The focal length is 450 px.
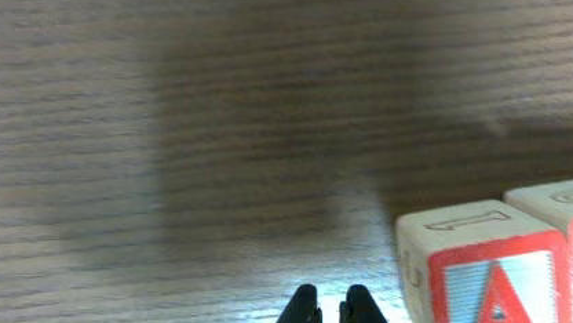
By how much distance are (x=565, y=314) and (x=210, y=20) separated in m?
0.10

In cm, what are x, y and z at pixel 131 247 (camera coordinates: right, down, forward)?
(-4.0, 2.2, 12.0)

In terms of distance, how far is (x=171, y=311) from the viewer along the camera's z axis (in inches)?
4.80

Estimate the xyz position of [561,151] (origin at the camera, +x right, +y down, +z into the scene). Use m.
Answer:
(0.074, -0.003, 0.114)

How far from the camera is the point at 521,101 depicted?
0.371 ft

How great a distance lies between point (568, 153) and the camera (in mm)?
115

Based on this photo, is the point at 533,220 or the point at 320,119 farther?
the point at 320,119

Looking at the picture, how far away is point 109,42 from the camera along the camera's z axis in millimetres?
114

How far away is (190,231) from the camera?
11.9cm

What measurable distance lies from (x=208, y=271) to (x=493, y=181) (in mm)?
80

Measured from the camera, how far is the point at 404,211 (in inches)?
4.62

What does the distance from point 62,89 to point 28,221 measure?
3.5 centimetres

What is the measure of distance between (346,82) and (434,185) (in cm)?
3.6

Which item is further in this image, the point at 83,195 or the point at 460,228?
the point at 83,195

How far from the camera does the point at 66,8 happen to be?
0.371 feet

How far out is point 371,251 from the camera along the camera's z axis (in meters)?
0.12

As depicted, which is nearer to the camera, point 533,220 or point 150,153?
point 533,220

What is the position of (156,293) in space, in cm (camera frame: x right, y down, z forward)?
(-3.4, 3.4, 12.1)

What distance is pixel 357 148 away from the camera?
116 millimetres

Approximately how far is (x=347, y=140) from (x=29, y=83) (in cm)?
8.0
